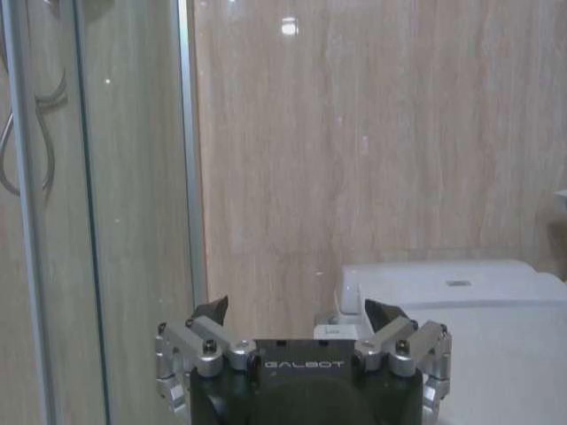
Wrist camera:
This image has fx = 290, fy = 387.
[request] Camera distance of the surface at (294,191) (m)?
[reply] Depth: 0.740 m.
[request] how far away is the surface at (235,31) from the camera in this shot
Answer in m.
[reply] It's about 0.739 m away.
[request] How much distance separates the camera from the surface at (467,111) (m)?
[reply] Looks like 0.699 m.
